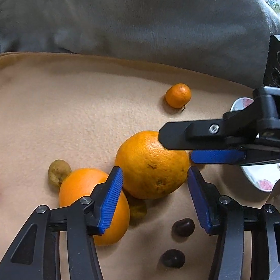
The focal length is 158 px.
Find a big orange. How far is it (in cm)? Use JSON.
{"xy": [152, 163], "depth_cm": 12.2}
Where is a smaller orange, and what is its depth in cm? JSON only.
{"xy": [76, 186], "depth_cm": 10.6}
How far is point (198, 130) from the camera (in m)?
0.084
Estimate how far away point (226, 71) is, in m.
0.245
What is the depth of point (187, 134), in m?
0.090
